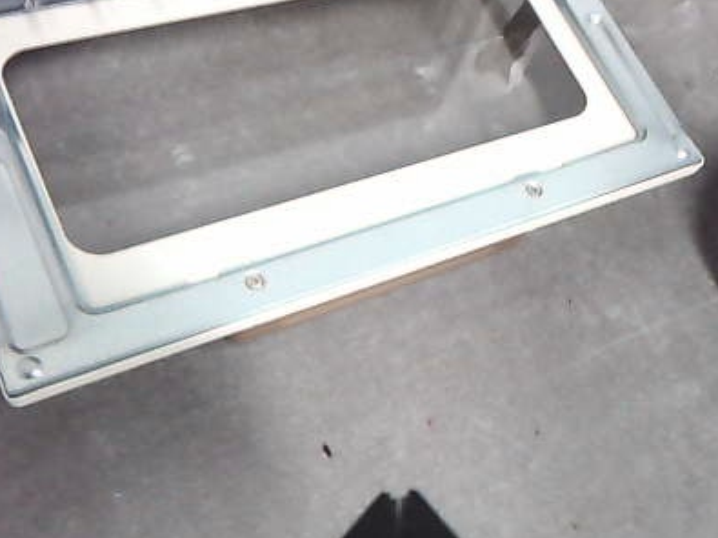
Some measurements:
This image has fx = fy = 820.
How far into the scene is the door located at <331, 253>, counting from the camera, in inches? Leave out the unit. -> 11.9
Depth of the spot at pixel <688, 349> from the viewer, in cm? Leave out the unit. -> 37.0
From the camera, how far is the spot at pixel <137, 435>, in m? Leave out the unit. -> 0.304
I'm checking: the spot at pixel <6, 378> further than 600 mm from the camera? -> no
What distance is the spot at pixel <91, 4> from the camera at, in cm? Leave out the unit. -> 33.9
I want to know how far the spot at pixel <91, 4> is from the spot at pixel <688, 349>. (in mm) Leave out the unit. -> 293
